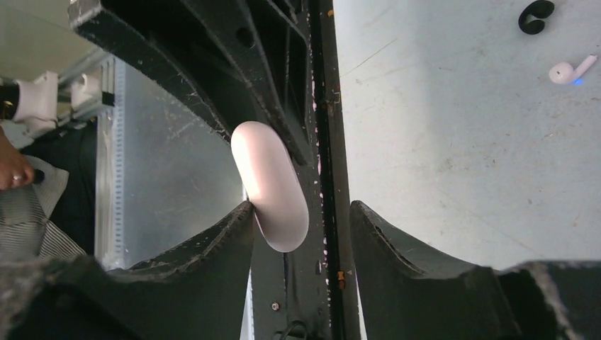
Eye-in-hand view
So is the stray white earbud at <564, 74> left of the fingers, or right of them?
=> right
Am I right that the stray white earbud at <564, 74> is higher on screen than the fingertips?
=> yes
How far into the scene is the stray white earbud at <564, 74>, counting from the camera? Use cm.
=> 24 cm
